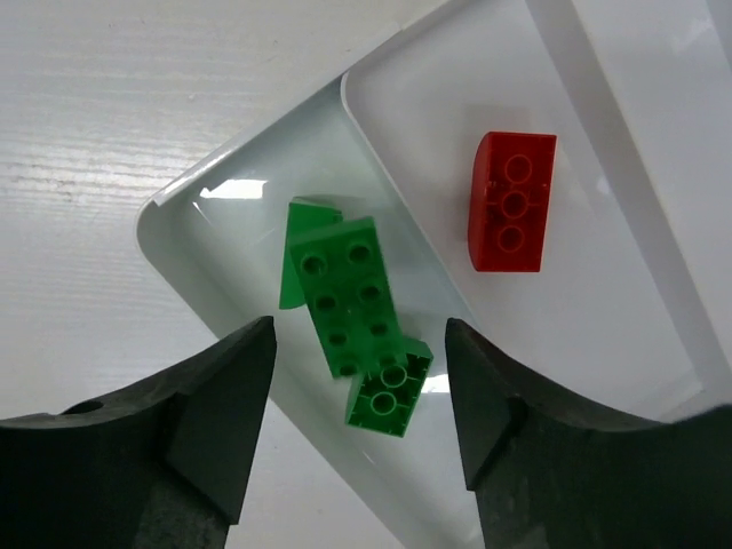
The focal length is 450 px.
In the frame, the white tray seen at (619, 328) relative to the green brick seen at (336, 260) is on the right.
toward the white tray seen at (619, 328), the camera-relative depth direction for the green brick seen at (336, 260): farther
